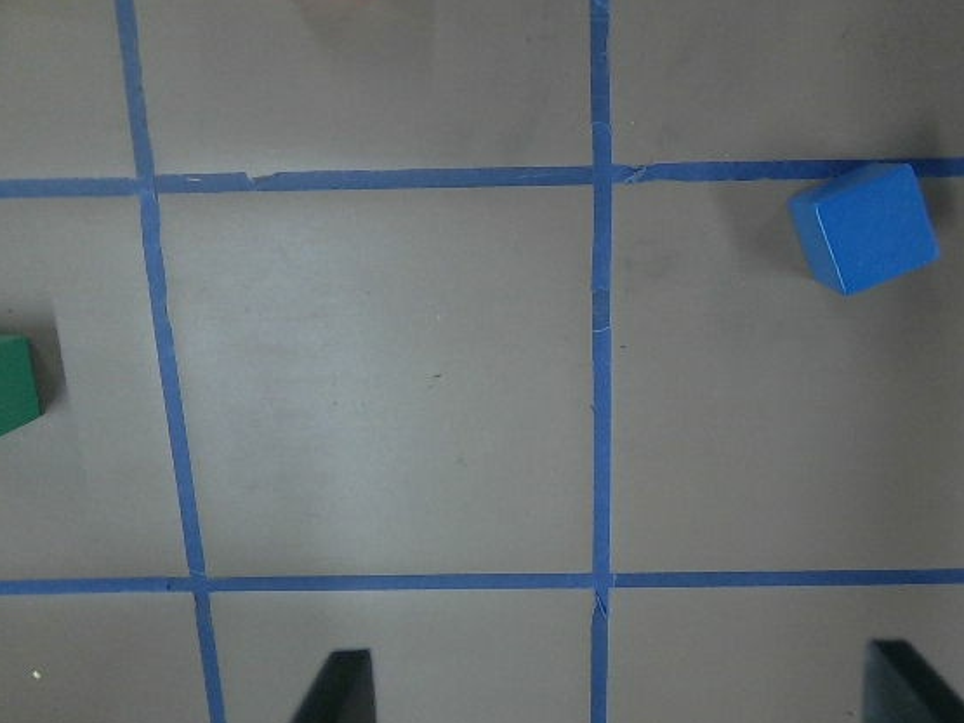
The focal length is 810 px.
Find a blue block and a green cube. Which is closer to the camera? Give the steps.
Blue block: pixel (865, 228), depth ≈ 38.5 cm
Green cube: pixel (16, 390), depth ≈ 44.6 cm
Comparison: 38.5 < 44.6
Closer to the camera: blue block
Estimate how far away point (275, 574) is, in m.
0.49
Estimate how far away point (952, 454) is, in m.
0.47
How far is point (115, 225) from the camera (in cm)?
44.0
